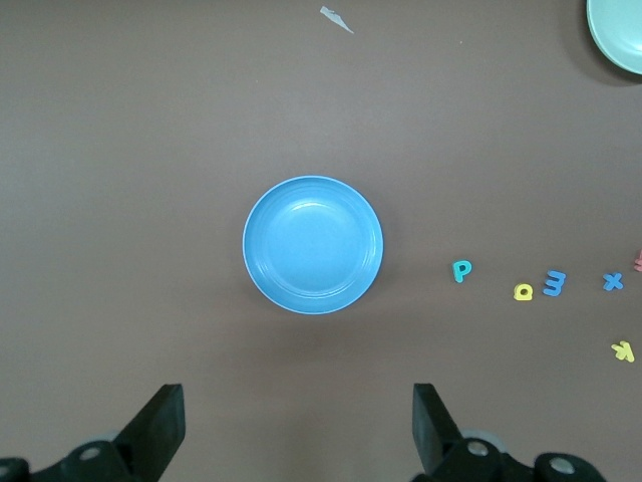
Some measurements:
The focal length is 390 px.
Operator: I'd like to know the distance between pixel (164,140) and the blue plate at pixel (314,243). (Unit: cm) No need to be exact. Write numbers in words.
Robot: twenty-six centimetres
Operator: What's the camera's distance to the blue plate at pixel (314,243)? (Unit: cm) No need to be exact. Write numbers in words.
Robot: fifty-six centimetres
Operator: What's the z-distance of pixel (404,414) from the camera? (Unit: cm) No need to be exact. Write numbers in words.
Robot: sixty-one centimetres
Operator: Now find how far pixel (175,235) is from pixel (473,302). (Unit: cm) No need to be exact. Write numbers in words.
Robot: forty-six centimetres
Operator: What's the distance to pixel (473,302) from the camera position? (Unit: cm) No need to be exact. Write numbers in words.
Robot: fifty-eight centimetres
